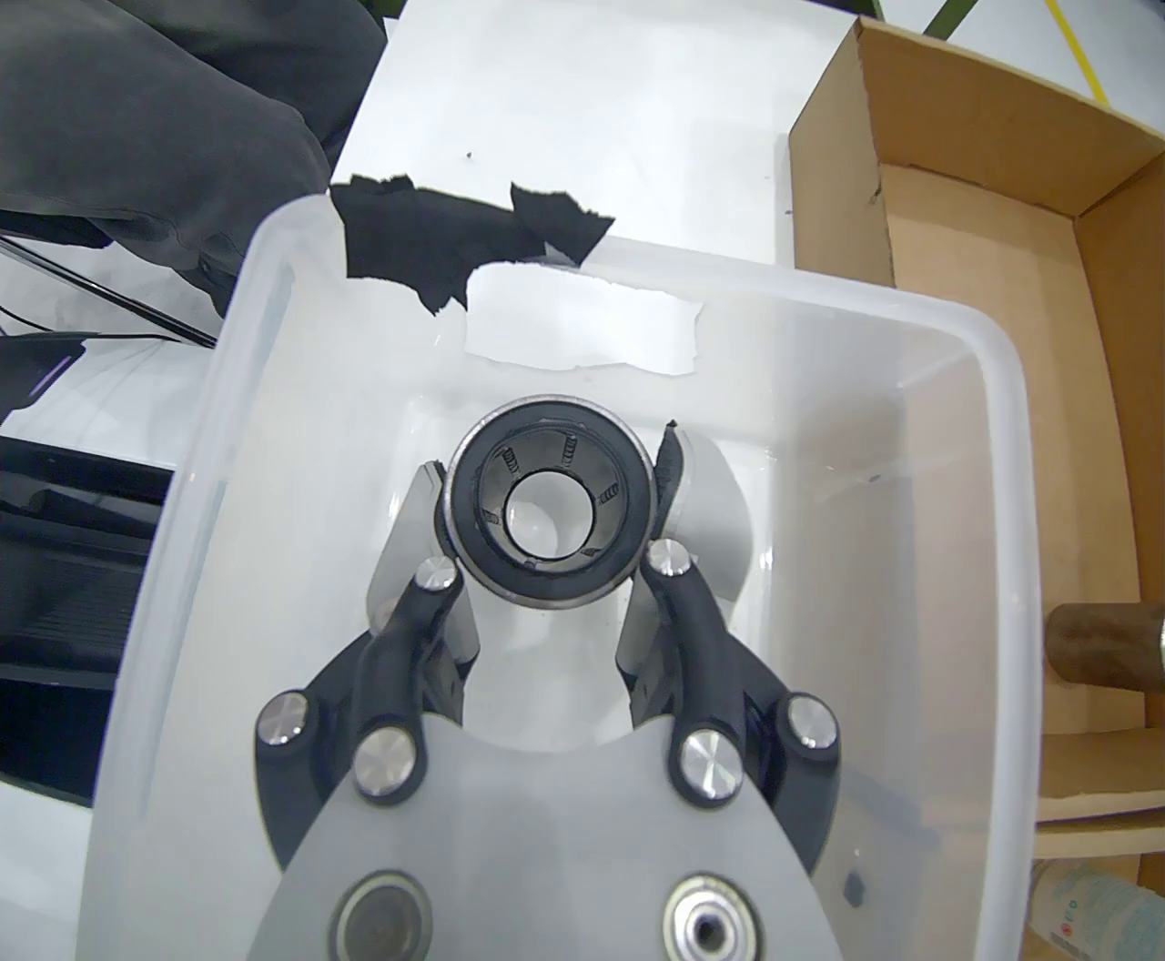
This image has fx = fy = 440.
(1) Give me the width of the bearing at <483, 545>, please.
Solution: 5.1 cm
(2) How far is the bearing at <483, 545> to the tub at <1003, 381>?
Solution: 14.0 cm
